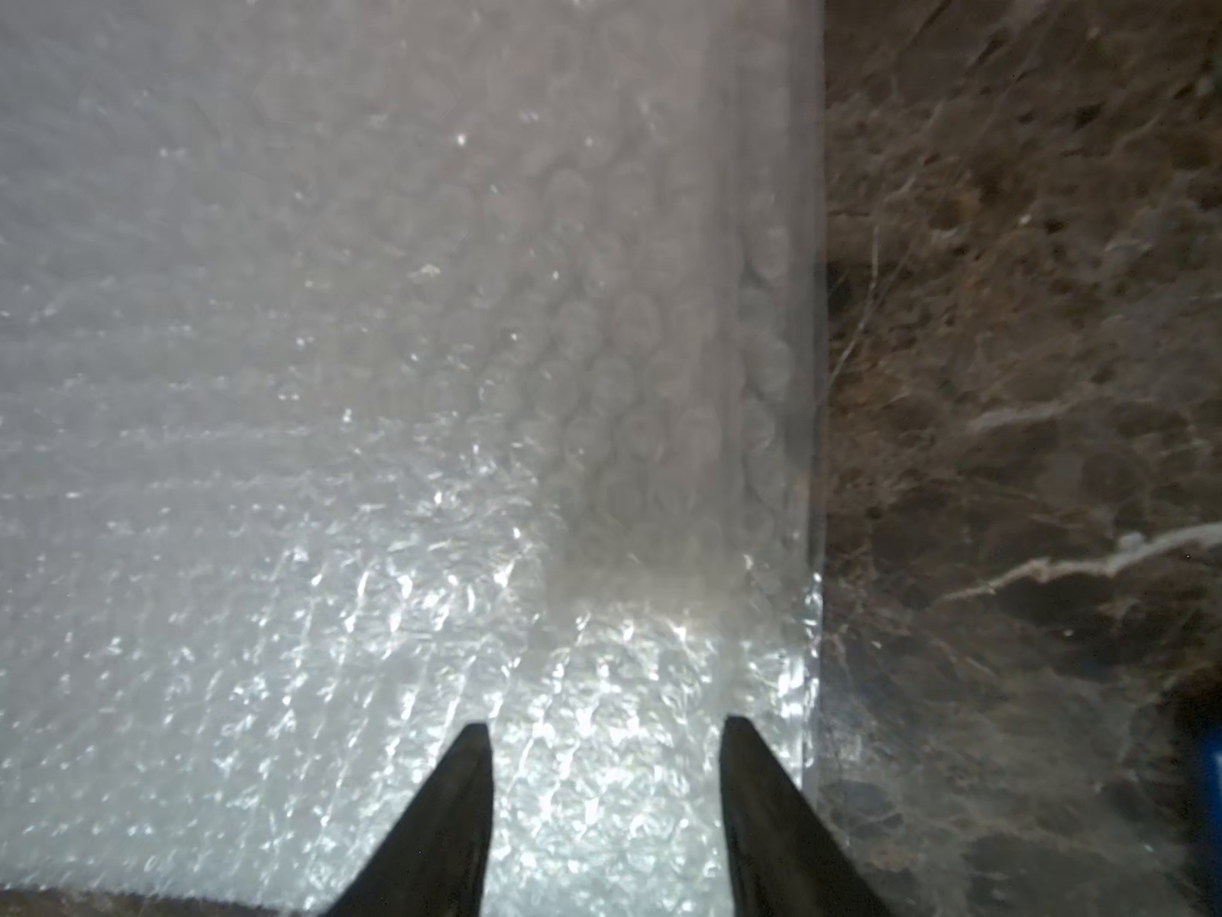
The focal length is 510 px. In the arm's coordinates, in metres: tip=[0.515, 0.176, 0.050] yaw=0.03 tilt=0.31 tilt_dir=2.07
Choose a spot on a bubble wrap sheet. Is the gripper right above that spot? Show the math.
Bubble wrap sheet: pixel (345, 294)
Spot straight below the gripper: (626, 662)
Error right in the picture ≈ -0.058 m
Error up in the picture ≈ 0.078 m
Picture right, in the arm's axes = (cos(yaw), sin(yaw)) = (cos(0.03), sin(0.03)) = (1.000, 0.030)
Picture up, in the arm's axes = (-sin(yaw), cos(yaw)) = (-0.030, 1.000)
Move = error right × picture right + error up × picture up = -0.058 × (1.000, 0.030) + 0.078 × (-0.030, 1.000) = (-0.060, 0.076) m
Target = tip + move = (0.515, 0.176) + (-0.060, 0.076) = (0.455, 0.252) m
Distance to move = √((-0.060)² + 0.076²) = 0.097 m
Lined up (within 0.02 m)? 0.097 ≥ 0.02, so no
